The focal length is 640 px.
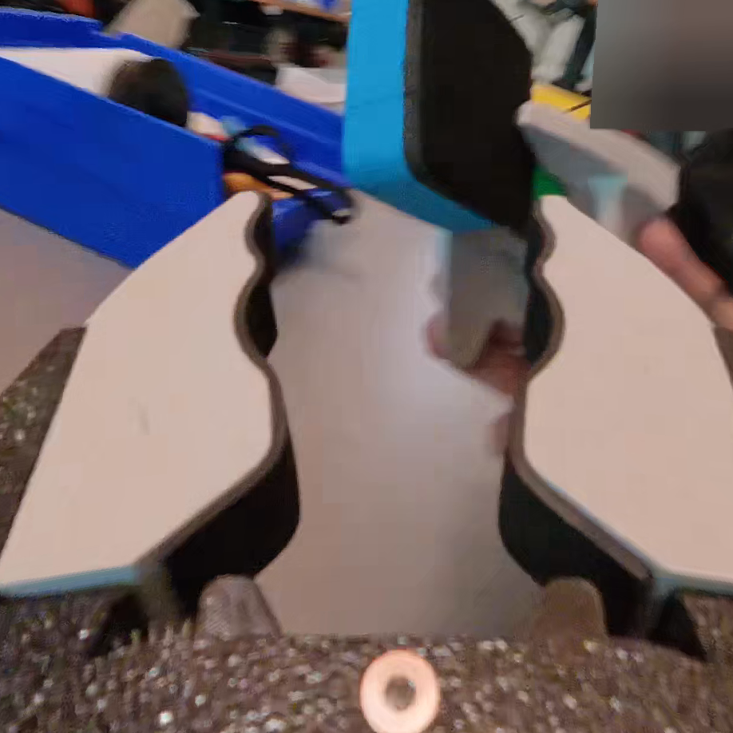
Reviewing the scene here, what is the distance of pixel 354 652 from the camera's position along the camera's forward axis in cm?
5.7

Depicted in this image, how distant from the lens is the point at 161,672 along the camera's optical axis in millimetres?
56

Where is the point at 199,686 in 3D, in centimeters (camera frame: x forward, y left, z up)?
(5.5, 1.2, -2.3)

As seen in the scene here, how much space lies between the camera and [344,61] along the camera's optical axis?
4.240m

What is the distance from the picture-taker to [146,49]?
55.2 cm

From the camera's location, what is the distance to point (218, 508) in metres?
0.071

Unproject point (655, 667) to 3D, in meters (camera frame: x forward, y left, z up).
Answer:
(0.054, -0.023, -0.023)

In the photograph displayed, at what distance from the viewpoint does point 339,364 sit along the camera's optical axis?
391 millimetres

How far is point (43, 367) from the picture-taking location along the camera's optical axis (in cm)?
8.8

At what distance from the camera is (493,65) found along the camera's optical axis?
13.7 cm

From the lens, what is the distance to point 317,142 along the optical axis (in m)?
0.530
